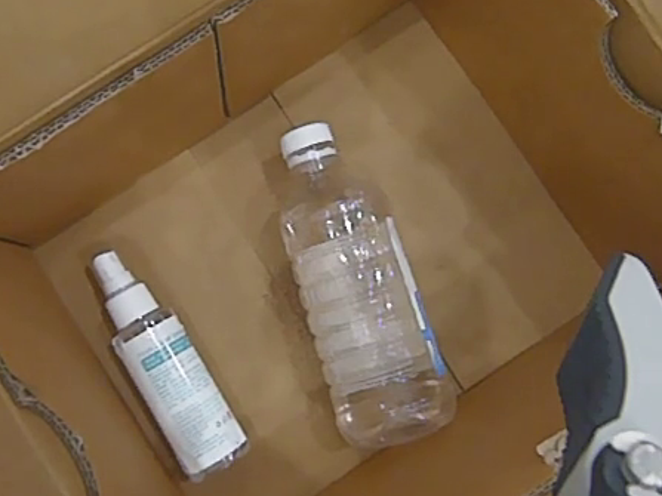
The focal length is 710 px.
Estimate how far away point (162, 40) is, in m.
0.29
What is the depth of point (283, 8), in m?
0.32
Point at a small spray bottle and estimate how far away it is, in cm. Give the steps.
Location: (169, 364)
Edge pixels: (99, 253), (222, 468)
Apparent size = √((222 − 99)² + (468 − 253)²) = 248 px
Physical size ≈ 13.8 cm
Distance from the camera = focal length × physical size ÷ apparent size = 710 × 13.8 ÷ 248 = 39.5 cm
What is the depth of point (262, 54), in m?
0.36
